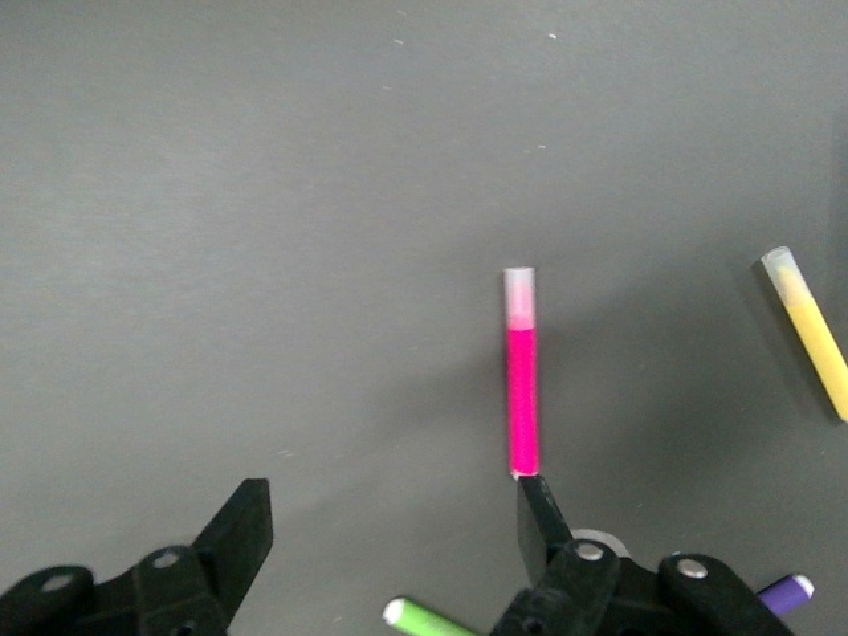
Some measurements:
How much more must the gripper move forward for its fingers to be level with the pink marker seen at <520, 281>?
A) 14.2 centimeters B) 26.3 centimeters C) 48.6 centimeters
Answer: A
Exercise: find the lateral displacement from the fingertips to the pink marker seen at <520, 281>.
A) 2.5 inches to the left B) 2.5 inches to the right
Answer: B
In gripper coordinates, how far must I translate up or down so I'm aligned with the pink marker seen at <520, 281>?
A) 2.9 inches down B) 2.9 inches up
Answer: B
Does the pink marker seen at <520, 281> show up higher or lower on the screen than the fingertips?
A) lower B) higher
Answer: B
